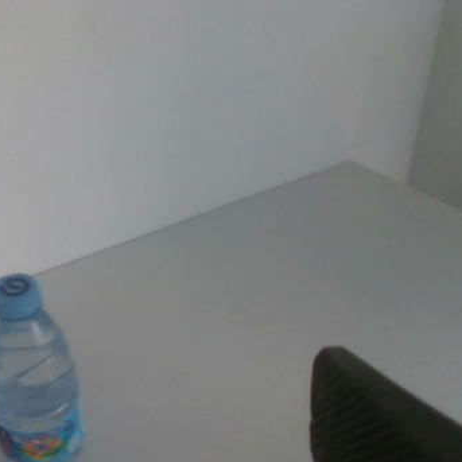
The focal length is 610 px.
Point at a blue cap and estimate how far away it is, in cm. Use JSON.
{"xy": [15, 291], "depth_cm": 38.8}
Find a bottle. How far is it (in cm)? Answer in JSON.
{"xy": [30, 363], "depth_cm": 40.3}
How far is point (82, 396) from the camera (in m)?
0.53
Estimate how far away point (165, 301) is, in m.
0.63
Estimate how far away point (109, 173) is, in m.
0.66
